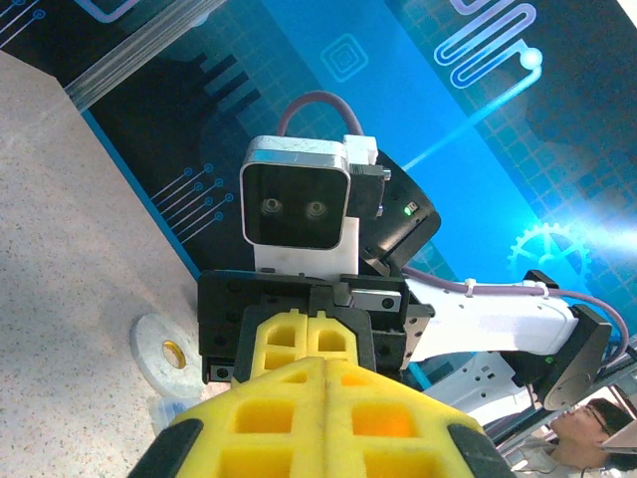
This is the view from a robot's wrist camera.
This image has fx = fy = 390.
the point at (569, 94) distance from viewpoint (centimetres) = 72
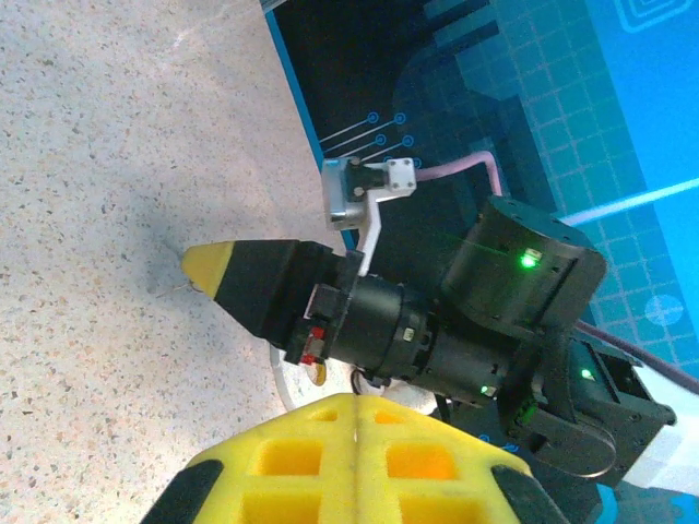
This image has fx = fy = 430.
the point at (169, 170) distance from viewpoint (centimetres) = 33
